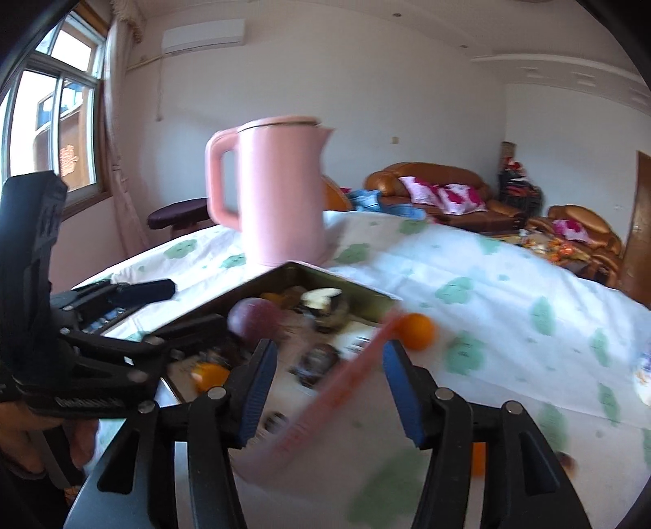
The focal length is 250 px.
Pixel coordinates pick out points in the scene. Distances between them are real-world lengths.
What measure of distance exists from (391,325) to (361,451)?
109mm

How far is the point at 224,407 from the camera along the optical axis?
0.228ft

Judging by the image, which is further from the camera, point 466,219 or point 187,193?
point 466,219

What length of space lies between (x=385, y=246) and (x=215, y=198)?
0.291 meters

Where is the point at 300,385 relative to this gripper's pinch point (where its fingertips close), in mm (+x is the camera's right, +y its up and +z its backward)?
(-24, -52, -66)

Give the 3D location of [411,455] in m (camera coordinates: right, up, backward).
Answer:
(0.059, -0.124, -0.138)

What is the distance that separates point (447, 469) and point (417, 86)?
3494 mm

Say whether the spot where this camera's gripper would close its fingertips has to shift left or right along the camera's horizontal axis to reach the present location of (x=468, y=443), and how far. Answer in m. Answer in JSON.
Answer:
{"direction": "right", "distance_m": 0.038}

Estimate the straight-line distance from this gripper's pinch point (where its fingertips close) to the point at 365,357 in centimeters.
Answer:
6.5

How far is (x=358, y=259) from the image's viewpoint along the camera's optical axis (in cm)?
40.4

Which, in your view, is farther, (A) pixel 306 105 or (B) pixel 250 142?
(A) pixel 306 105

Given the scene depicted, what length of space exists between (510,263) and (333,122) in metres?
2.510

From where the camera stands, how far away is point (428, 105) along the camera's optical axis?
2.440 metres

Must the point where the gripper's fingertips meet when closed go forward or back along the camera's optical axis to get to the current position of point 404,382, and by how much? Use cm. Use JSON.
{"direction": "back", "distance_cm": 4.2}

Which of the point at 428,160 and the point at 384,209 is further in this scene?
the point at 428,160

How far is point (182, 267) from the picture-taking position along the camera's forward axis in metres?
0.385

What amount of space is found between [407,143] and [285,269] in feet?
9.848

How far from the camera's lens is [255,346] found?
20.8cm

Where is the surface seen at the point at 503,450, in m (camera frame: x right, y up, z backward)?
(0.051, -0.050, -0.046)

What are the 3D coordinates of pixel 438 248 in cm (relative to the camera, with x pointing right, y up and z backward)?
(17.3, 5.0, -36.4)

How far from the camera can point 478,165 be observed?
10.160 feet

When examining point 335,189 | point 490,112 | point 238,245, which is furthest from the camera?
point 490,112

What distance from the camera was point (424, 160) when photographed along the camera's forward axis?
109.27 inches

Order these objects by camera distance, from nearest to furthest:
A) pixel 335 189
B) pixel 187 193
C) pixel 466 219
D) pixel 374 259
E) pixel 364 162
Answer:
1. pixel 374 259
2. pixel 335 189
3. pixel 187 193
4. pixel 466 219
5. pixel 364 162

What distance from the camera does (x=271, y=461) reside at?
0.392ft

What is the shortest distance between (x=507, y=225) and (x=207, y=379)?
334.7 centimetres

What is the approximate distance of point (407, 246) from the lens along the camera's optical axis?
384mm
